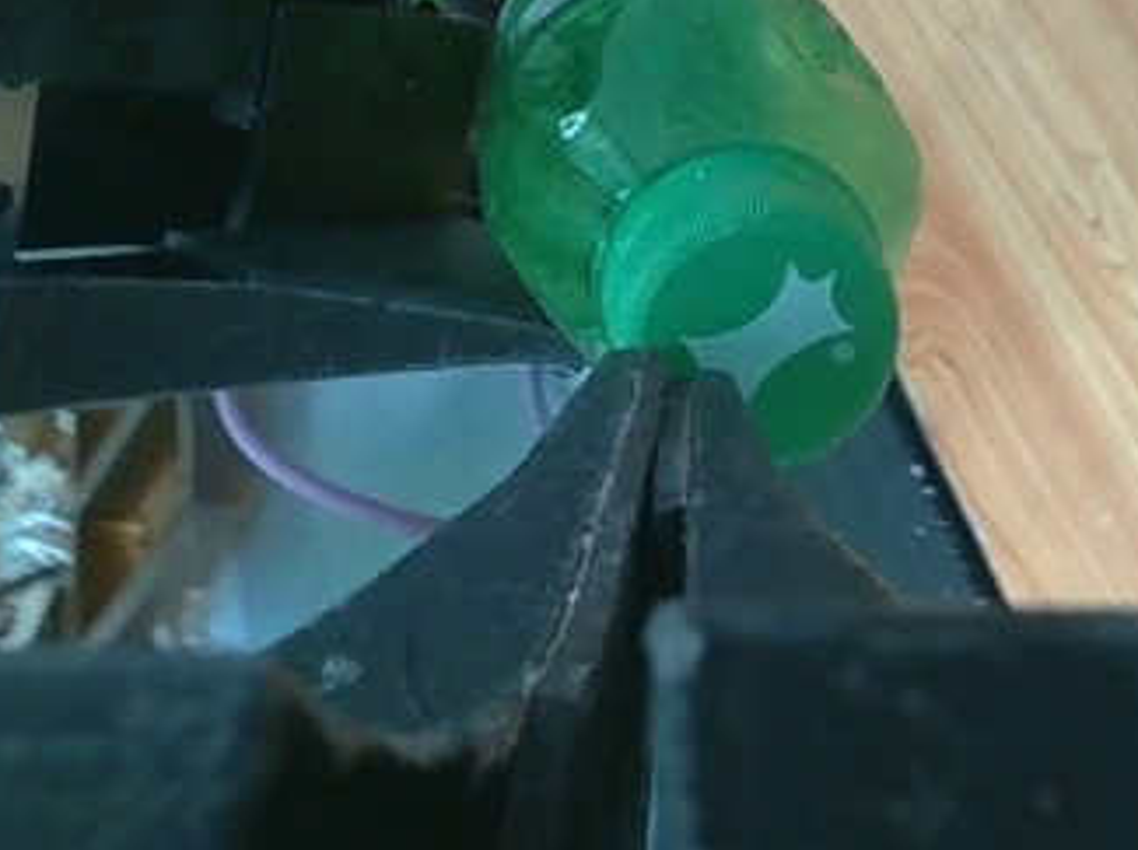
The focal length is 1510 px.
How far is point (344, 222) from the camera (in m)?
0.261
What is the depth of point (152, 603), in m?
0.870
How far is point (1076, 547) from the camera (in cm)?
38.4
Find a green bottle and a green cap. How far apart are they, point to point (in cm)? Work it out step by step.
Green bottle: at (695, 127), depth ≈ 17.4 cm
Green cap: at (747, 285), depth ≈ 14.8 cm
Gap across the image ≈ 1.8 cm
Depth gap = 17.4 - 14.8 = 2.6 cm
Distance = sqrt(gap across the image^2 + depth gap^2) = sqrt(1.8^2 + 2.6^2) = 3.2 cm
